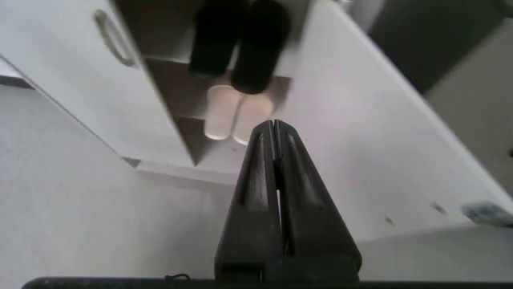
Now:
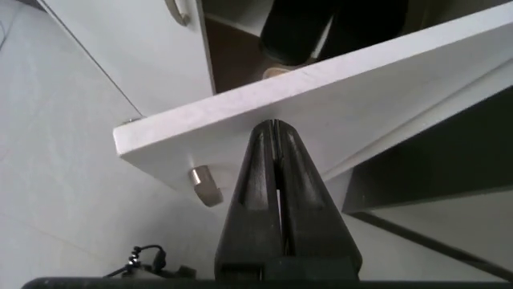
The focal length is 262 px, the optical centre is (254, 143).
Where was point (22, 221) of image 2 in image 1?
[17, 276]
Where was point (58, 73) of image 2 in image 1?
[34, 134]
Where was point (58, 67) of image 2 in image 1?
[34, 129]
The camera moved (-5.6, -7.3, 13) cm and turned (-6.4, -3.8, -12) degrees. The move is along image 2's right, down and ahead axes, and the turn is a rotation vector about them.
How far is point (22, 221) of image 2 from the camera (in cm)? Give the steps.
In image 1: (17, 276)
Lens distortion: small
Without the rotation = (17, 276) rotated by (6.4, 3.8, 12) degrees = (38, 190)
Parallax in y = 190 − 221 = -31 px
Pixels from centre = 190 − 143 = 47 px
Depth = (focal length × move down − pixels from centre × move ahead) / parallax = (262 × (-7.3) − 47 × 13) / (-31) = (-1912.6 − 611) / (-31) = -2523.6 / (-31) = 81.4 cm
